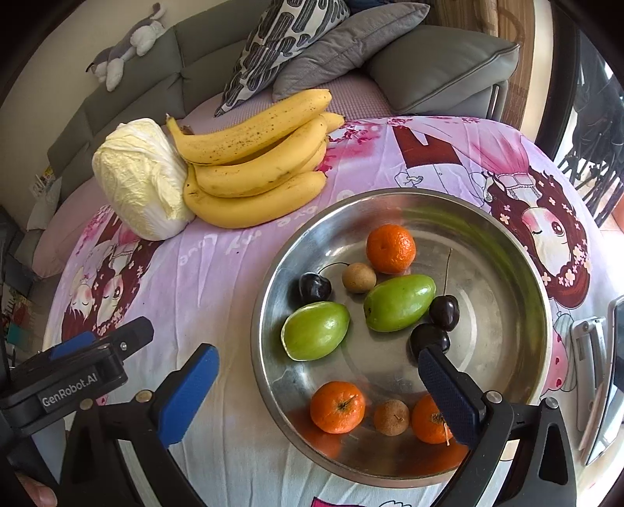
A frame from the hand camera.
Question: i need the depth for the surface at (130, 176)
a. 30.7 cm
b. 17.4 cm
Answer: b

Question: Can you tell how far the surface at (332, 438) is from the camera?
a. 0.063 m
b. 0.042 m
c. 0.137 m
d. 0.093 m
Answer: c

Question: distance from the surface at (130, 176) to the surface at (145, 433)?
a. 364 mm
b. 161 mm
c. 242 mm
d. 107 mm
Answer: c

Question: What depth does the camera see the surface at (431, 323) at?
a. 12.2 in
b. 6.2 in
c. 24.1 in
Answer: b

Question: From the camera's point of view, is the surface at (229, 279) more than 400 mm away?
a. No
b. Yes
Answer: a

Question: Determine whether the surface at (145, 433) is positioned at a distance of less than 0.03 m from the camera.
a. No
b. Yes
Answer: a

